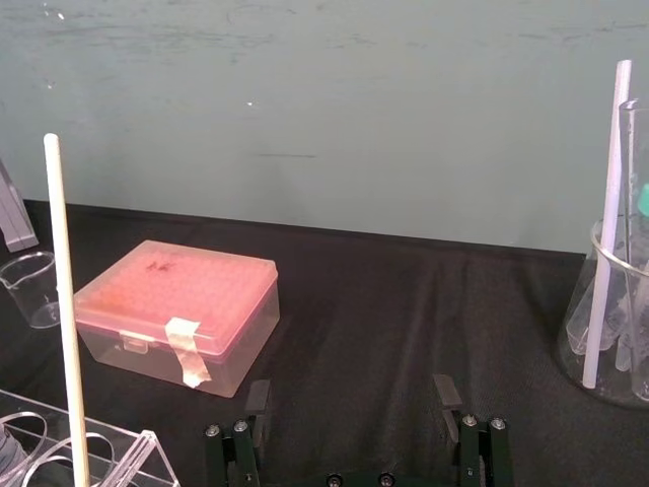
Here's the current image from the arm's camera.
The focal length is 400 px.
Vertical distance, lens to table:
8.7 inches.
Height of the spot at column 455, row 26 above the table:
6.6 inches.
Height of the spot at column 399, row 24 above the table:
6.8 inches.
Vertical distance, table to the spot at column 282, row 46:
5.7 inches.
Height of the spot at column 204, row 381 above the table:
0.6 inches.
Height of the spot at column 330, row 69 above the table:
4.4 inches.
